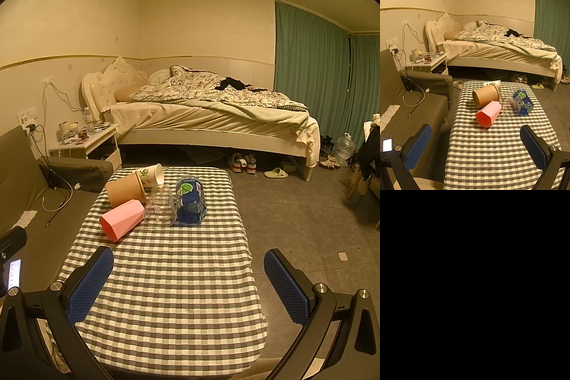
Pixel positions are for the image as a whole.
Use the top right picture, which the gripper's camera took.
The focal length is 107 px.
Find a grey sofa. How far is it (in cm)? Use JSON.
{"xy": [384, 97], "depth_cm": 64.1}
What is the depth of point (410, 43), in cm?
102.5
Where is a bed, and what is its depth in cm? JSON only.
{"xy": [497, 48], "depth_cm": 133.6}
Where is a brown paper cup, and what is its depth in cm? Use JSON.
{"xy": [485, 96], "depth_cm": 41.4}
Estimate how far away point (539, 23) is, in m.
2.059
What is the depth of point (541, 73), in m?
1.381
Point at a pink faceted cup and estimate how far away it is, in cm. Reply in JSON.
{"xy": [488, 114], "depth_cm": 34.1}
